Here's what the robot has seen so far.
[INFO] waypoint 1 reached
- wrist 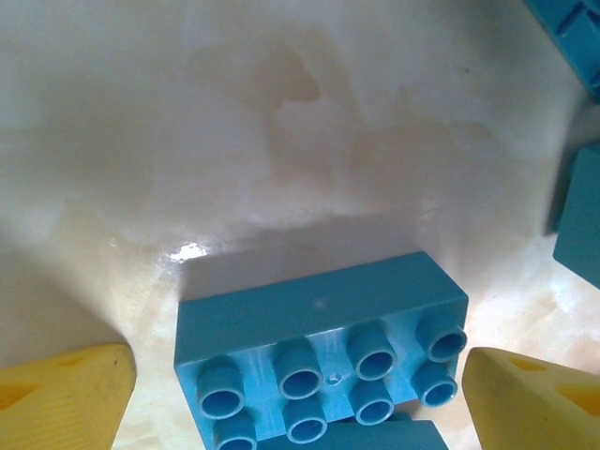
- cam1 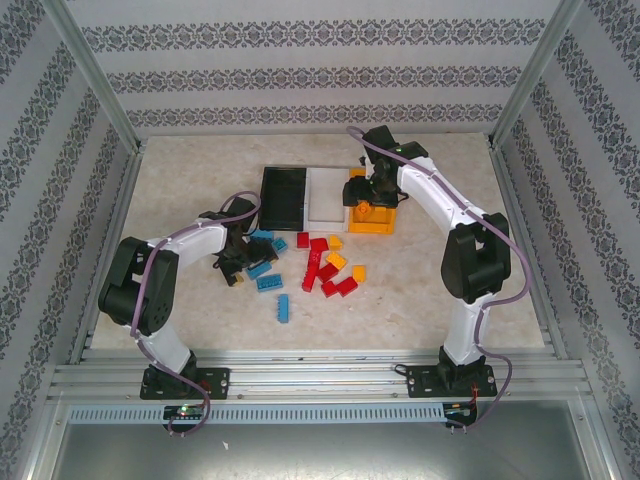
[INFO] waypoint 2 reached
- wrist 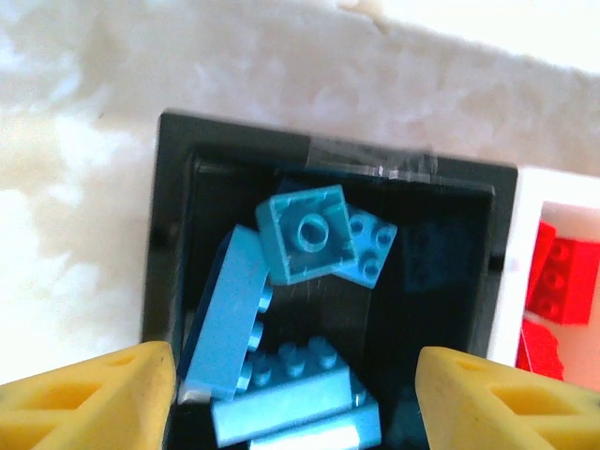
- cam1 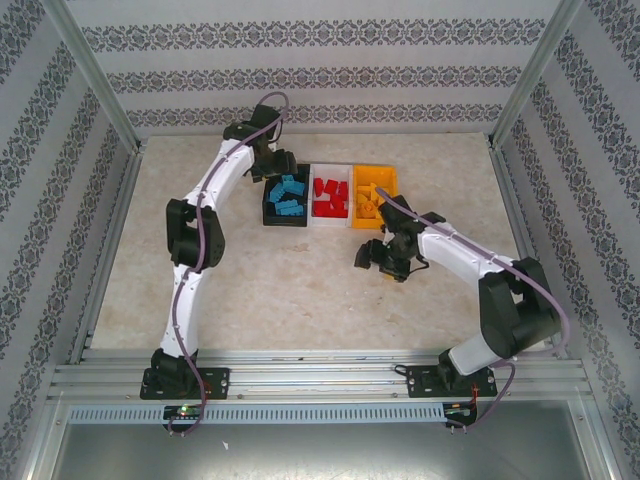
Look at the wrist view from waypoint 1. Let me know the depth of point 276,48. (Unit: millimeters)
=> 66
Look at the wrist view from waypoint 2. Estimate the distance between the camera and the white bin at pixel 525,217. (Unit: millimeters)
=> 131
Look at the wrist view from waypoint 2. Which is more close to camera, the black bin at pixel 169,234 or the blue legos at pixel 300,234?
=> black bin
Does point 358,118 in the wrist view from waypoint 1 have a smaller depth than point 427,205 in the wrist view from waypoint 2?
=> Yes
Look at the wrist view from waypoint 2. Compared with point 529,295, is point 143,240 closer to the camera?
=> Yes
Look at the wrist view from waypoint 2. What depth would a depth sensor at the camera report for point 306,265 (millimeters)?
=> 142
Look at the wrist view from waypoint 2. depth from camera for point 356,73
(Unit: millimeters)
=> 189
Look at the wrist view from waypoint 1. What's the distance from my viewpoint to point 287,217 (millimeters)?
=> 82
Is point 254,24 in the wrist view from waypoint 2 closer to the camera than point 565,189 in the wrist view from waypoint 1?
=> No
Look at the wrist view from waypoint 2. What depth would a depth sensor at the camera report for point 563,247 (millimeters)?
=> 200
